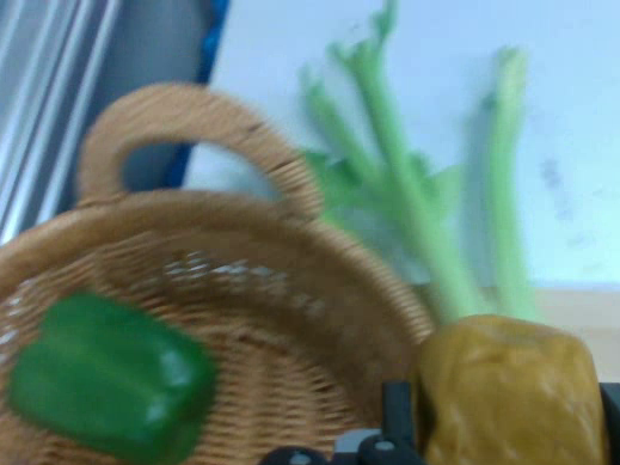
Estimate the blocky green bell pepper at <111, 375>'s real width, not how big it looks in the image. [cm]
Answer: 7.8
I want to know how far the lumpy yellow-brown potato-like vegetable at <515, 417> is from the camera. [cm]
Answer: 15.7
